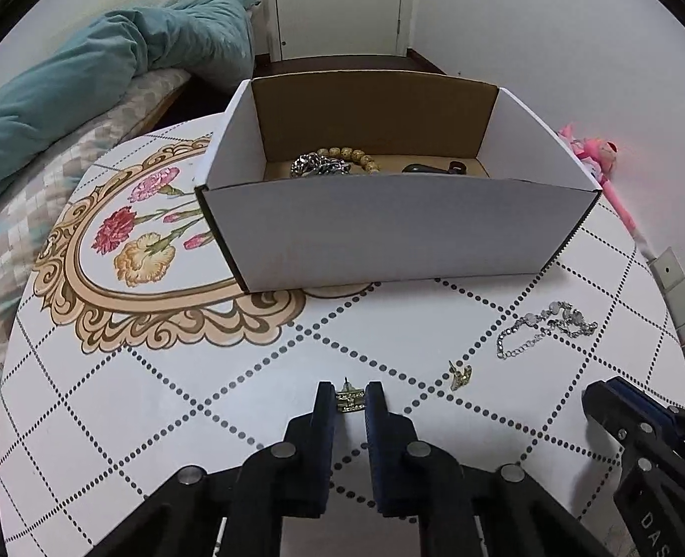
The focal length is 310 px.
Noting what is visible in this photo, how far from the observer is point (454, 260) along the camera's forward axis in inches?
5.75

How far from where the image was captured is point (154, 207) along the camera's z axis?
0.20 metres

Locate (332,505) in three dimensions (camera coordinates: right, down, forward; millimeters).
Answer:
(-5, 91, 99)

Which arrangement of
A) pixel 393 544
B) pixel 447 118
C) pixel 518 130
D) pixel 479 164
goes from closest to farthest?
pixel 393 544 → pixel 518 130 → pixel 447 118 → pixel 479 164

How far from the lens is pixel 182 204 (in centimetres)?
19.6

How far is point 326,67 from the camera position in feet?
5.04

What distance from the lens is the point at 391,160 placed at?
21.5 centimetres

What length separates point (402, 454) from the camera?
7.0 cm

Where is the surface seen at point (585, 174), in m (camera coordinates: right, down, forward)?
(0.120, -0.056, 0.110)

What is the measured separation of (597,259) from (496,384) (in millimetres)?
144

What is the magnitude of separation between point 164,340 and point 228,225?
0.08 m

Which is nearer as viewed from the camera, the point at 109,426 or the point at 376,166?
the point at 109,426

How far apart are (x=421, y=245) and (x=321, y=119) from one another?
0.399ft

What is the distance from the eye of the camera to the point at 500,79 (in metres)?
0.93

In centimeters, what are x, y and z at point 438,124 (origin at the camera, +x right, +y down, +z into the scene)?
(7.0, -11.6, 19.8)

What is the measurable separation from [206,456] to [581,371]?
19.8 cm

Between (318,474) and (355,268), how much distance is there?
3.84 inches

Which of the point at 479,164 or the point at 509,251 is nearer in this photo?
the point at 509,251

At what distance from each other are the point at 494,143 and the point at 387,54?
214.5cm

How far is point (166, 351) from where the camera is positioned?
136 mm

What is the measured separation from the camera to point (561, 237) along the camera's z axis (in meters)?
0.13

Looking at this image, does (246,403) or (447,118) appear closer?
(246,403)

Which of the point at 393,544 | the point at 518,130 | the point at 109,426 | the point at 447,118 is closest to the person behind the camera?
the point at 393,544
